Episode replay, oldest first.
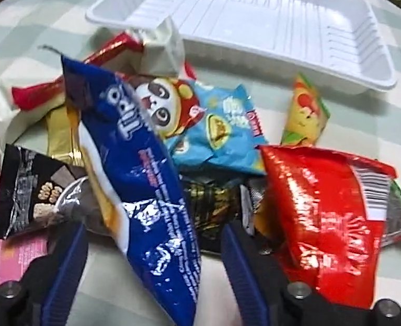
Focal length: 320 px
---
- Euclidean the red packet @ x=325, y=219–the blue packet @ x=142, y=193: 7.8 centimetres
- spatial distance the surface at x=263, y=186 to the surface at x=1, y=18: 38.1 centimetres
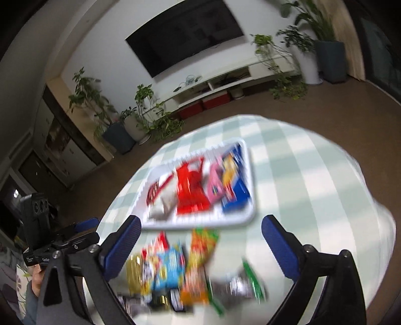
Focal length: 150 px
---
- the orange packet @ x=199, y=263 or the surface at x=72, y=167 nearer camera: the orange packet @ x=199, y=263
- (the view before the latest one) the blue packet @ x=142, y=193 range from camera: 11.6 centimetres
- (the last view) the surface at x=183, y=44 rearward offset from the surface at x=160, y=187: 111.2 centimetres
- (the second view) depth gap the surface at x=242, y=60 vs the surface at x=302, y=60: 47.6 centimetres
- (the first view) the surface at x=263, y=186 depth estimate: 18.1 centimetres
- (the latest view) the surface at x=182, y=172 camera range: 31.9 centimetres
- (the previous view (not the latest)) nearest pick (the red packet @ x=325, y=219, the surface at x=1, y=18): the red packet @ x=325, y=219
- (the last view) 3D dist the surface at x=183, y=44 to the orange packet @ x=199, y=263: 219.9 centimetres
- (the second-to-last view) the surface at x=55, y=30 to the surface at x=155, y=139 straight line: 26.5 centimetres
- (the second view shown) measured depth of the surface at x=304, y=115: 102.6 centimetres
